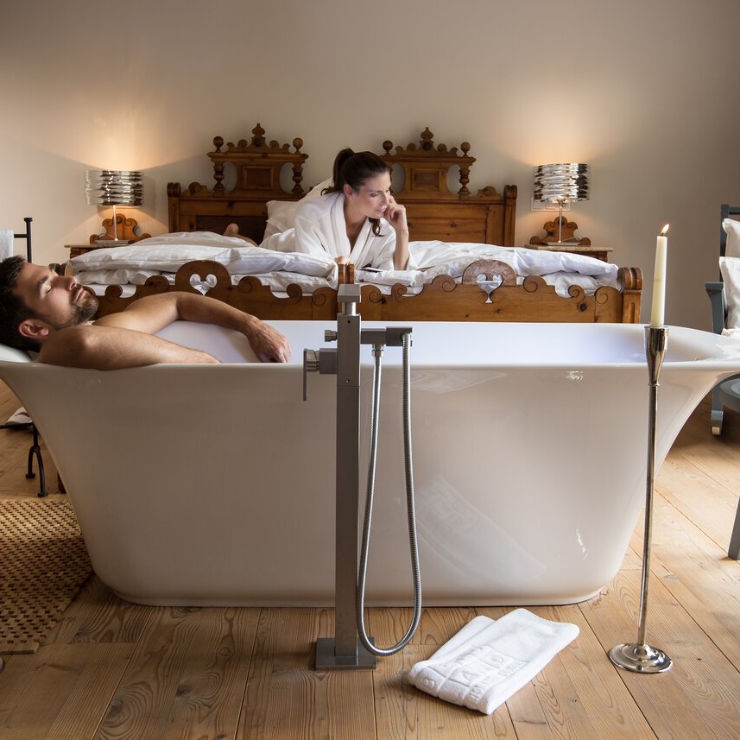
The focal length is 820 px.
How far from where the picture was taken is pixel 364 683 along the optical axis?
1.51m

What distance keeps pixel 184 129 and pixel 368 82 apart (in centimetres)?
108

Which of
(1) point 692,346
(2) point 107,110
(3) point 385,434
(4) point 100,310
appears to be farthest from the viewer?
(2) point 107,110

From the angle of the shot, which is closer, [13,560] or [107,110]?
[13,560]

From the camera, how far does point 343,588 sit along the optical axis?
5.01 feet

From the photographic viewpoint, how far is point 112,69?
4530 millimetres

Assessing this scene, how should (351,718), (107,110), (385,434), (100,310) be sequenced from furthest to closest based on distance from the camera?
1. (107,110)
2. (100,310)
3. (385,434)
4. (351,718)

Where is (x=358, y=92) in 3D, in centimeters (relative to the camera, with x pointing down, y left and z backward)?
(-157, 6, -460)

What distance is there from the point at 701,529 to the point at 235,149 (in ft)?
10.8

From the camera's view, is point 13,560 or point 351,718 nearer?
point 351,718

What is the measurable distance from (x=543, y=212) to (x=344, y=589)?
3.66 meters

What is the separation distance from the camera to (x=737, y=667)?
5.18 feet

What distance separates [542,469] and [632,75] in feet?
12.0

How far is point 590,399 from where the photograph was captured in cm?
164

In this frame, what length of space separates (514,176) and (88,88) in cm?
247

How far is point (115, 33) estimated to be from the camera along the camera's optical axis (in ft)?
14.8

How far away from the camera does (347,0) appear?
4513mm

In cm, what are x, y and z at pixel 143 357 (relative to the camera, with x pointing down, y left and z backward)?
(-2, 44, -159)

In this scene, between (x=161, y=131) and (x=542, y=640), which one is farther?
(x=161, y=131)

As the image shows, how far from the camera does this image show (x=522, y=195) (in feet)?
15.5

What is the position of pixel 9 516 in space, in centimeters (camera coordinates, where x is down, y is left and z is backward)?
(42, 103, -234)

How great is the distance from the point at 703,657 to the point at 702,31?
4064mm

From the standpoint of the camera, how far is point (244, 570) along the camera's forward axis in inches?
68.8
